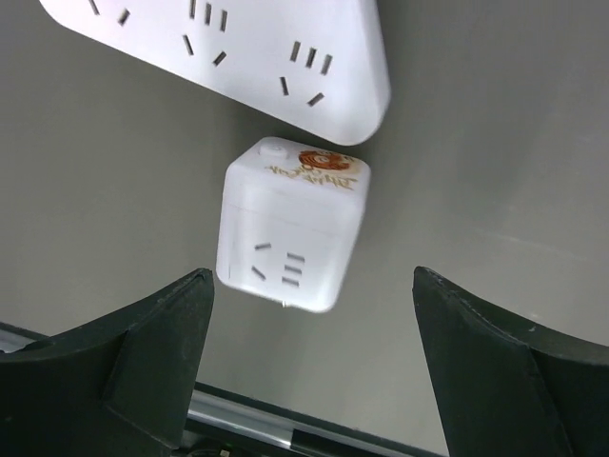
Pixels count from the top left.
How far away does the white cube adapter at column 295, row 195 sit from the point where this was shot?
14.0 cm

What does the white cube adapter at column 295, row 195 measure across?
5.5 cm

